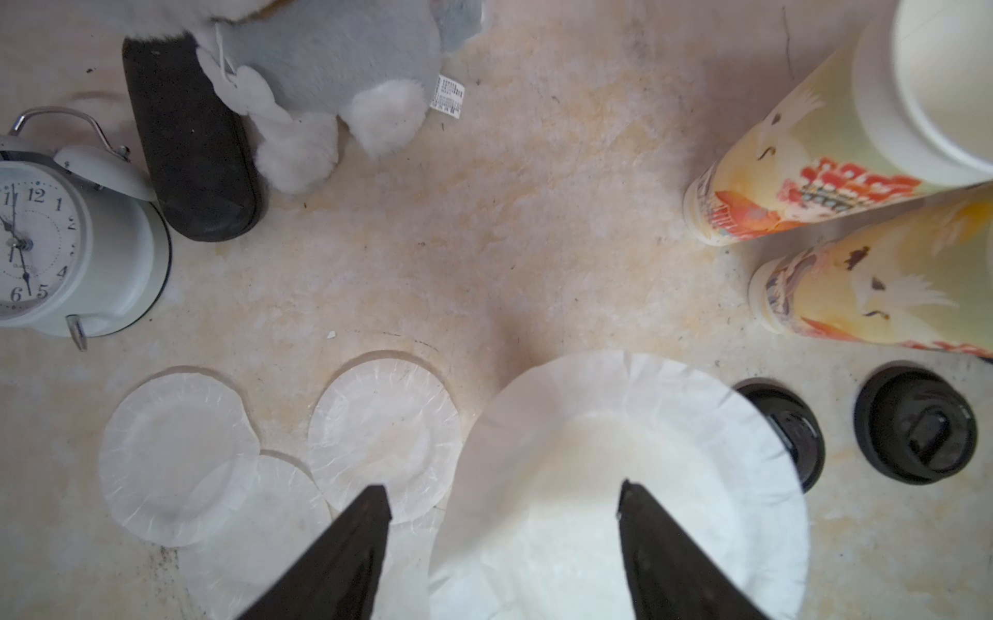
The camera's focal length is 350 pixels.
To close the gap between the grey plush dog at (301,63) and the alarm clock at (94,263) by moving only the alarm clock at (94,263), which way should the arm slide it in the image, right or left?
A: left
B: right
B
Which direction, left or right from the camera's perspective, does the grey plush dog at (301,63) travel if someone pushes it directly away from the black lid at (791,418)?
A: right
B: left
B
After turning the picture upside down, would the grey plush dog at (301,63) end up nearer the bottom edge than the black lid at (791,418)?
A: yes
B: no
A
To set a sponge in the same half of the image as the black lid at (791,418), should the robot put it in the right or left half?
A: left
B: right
B
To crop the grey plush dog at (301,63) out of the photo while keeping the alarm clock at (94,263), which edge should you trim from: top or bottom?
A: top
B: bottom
A
